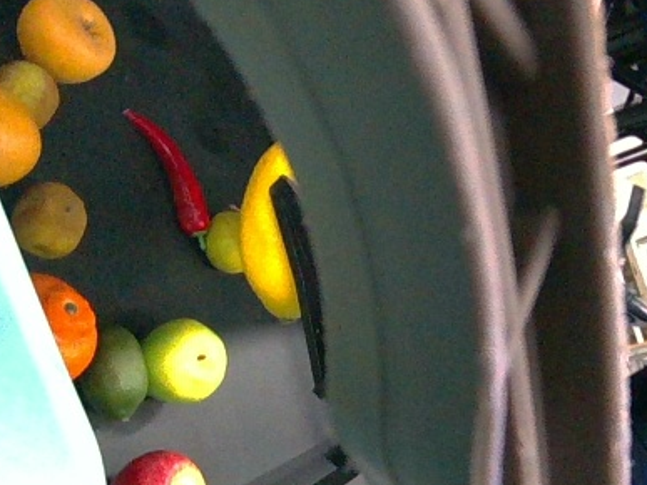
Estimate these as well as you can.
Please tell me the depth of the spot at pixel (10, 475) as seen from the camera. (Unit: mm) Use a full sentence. The depth of the spot at pixel (10, 475) is 233 mm.
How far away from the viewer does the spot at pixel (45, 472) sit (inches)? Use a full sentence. The estimated depth of the spot at pixel (45, 472) from the camera is 9.2 in.
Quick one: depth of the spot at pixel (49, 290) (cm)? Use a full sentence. Looking through the camera, the spot at pixel (49, 290) is about 50.0 cm away.
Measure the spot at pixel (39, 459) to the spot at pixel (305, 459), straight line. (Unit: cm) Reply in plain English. Straight-line distance, the spot at pixel (39, 459) to the spot at pixel (305, 459): 62.1 cm.
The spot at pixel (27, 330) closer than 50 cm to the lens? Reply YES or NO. YES.
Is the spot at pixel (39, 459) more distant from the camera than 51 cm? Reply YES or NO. NO.
